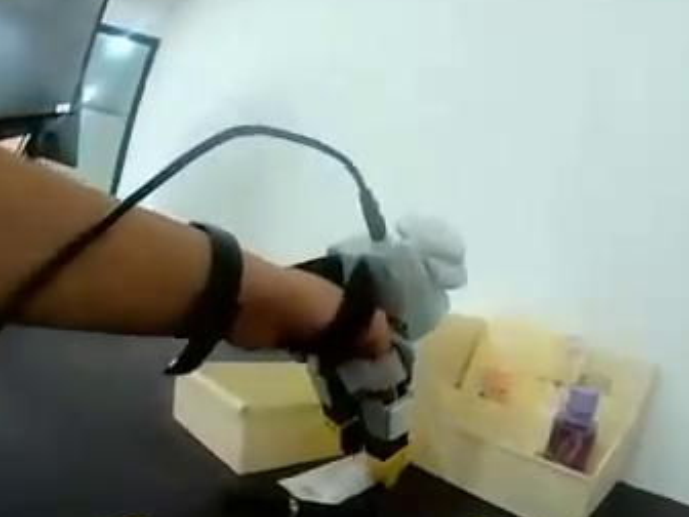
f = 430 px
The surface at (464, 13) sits 681mm from the camera.
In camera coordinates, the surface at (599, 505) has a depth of 314mm.
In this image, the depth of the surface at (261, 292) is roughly 210mm.
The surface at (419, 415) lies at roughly 381mm from the camera.
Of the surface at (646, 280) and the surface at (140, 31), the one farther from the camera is the surface at (140, 31).
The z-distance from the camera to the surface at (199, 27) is 1761mm.
